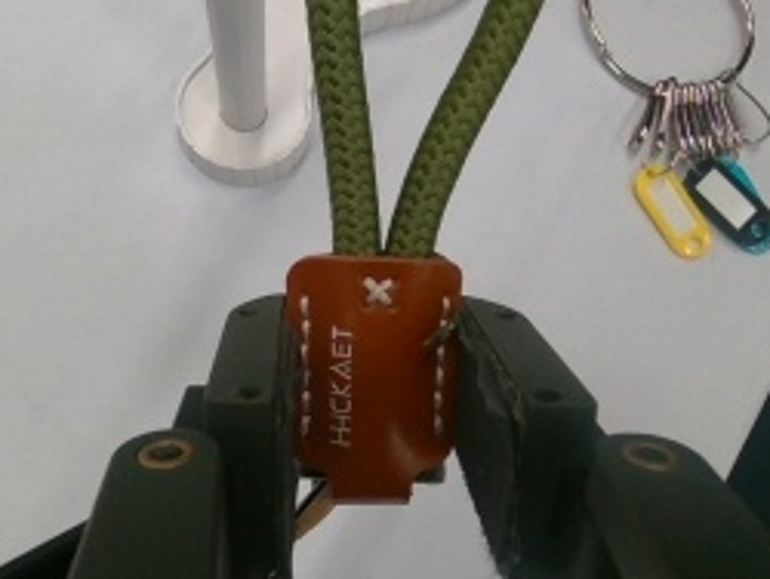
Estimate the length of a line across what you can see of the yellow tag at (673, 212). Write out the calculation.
Actual span ≈ 4.7 cm
Endpoints: (645, 167), (699, 254)
Apparent span = √((699 - 645)² + (254 - 167)²) = 102 px
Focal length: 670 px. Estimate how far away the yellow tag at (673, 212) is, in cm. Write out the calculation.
Distance from the camera = focal length × actual span / apparent span = 670 × 4.7 / 102 = 30.9 cm
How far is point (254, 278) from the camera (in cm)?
28.6
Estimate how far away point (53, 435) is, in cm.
26.7
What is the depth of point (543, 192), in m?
0.305
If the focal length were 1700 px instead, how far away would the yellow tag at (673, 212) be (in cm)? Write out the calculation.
Distance from the camera = focal length × actual span / apparent span = 1700 × 4.7 / 102 = 78.3 cm
